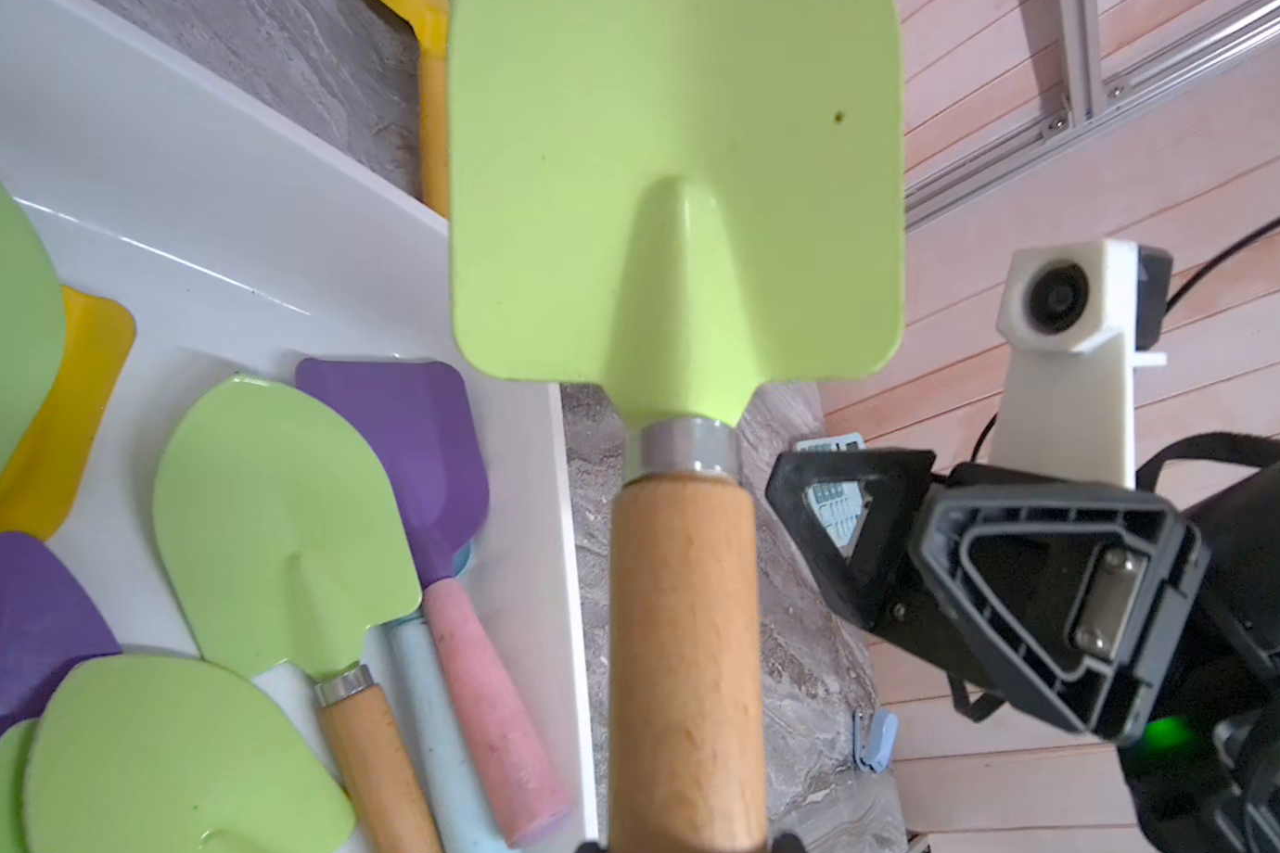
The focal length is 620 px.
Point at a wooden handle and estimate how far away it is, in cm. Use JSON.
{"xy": [689, 761], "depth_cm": 7.4}
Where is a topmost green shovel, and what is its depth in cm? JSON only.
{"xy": [677, 100], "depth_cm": 8.6}
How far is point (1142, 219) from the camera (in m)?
0.681
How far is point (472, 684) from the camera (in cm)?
23.8
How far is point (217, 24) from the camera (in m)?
0.267
